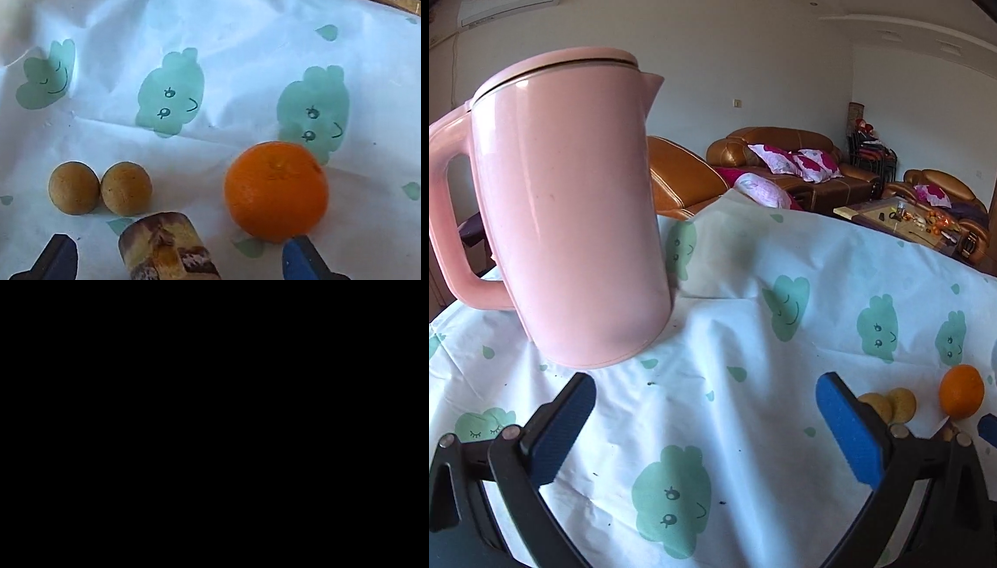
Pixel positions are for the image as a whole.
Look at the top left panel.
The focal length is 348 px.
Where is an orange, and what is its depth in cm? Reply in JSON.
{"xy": [276, 192], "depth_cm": 13.7}
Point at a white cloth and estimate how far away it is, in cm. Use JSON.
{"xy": [229, 30], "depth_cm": 21.9}
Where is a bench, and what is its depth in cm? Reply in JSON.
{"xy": [371, 53], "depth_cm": 18.4}
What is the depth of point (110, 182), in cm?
16.1
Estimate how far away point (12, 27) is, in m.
0.253
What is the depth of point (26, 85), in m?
0.230
